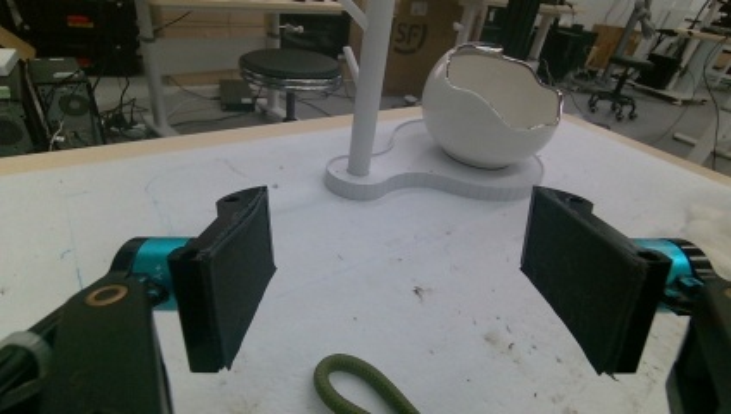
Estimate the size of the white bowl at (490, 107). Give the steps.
Actual size ≈ 12.4 cm
Edges: (430, 77), (546, 142)
Size in pixels = sqrt((546 - 430)^2 + (142 - 77)^2) = 133 px
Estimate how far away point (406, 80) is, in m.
2.603
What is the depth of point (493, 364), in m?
0.205
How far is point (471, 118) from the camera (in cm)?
33.3
